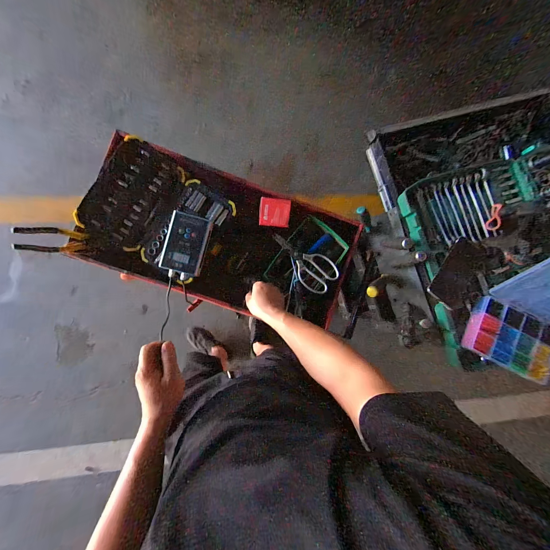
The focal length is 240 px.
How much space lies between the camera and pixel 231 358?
1270mm

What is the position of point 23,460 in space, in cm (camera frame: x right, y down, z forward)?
(-131.3, 96.9, 127.6)

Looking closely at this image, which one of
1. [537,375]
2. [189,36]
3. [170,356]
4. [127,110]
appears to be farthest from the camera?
[127,110]

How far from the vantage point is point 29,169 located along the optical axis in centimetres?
140.5

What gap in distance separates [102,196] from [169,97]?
1074 mm

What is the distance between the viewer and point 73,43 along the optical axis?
1.271 meters

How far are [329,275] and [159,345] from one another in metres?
0.436

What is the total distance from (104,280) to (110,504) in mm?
1152

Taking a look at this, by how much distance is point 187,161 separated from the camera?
0.635 m

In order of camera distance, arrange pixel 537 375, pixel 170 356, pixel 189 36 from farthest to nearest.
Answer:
pixel 189 36, pixel 537 375, pixel 170 356

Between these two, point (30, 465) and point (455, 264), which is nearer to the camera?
point (455, 264)

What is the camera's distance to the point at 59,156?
1427 mm

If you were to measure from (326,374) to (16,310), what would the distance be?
5.482 ft

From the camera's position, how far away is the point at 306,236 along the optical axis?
0.659 meters

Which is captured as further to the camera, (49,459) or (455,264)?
(49,459)

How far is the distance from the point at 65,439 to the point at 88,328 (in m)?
0.591

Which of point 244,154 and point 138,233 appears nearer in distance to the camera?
point 138,233

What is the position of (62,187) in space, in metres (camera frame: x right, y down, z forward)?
(-1.251, -0.514, 1.442)

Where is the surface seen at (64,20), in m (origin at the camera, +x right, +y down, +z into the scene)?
(-1.061, -1.279, 1.230)

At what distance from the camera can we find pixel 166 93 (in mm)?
1321

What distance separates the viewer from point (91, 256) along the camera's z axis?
0.612 m

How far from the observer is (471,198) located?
597 mm

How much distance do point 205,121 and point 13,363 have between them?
164.1 cm
